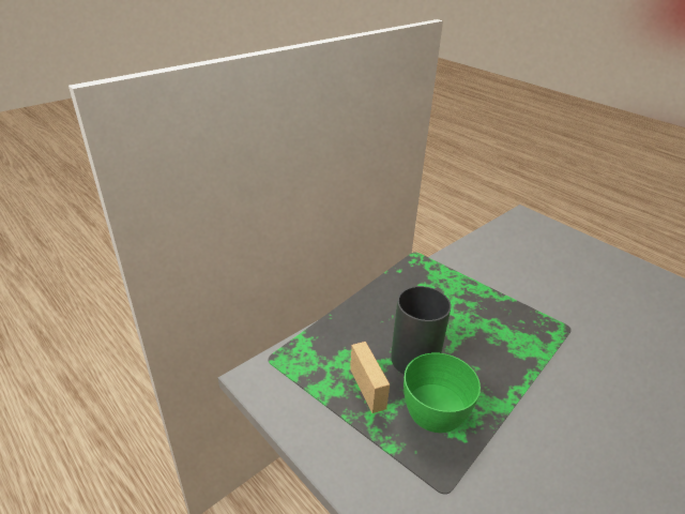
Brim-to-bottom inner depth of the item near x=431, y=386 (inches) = 2.3
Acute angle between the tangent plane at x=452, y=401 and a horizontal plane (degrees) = 0
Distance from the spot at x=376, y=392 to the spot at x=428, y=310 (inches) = 6.9
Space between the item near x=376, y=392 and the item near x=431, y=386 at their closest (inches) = 0.8
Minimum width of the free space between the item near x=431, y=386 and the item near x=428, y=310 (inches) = 0.3
